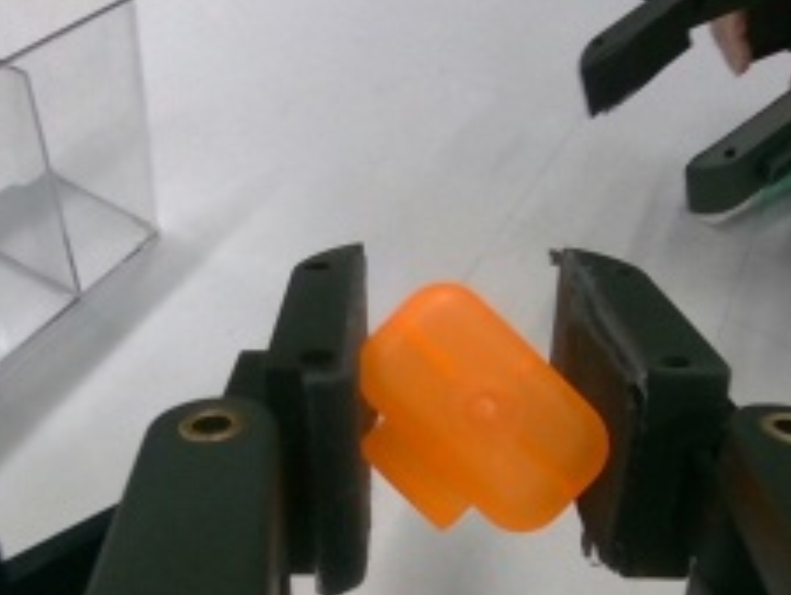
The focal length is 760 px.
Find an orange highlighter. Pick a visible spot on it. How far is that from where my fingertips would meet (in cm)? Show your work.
Where the fingertips would meet: at (443, 352), depth ≈ 10.8 cm
Orange highlighter: at (484, 442), depth ≈ 8.9 cm
Ahead = object depth - fingertip depth = 8.9 - 10.8 = -1.9 cm
Right of the fingertips ≈ 0.4 cm
Down from the fingertips ≈ 1.1 cm
Straight-line distance = sqrt(ahead^2 + right^2 + down^2) = sqrt((-1.9)^2 + 0.4^2 + 1.1^2) = 2.2 cm
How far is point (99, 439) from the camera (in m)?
0.215
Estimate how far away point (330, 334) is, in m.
0.090
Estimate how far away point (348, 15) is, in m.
0.388
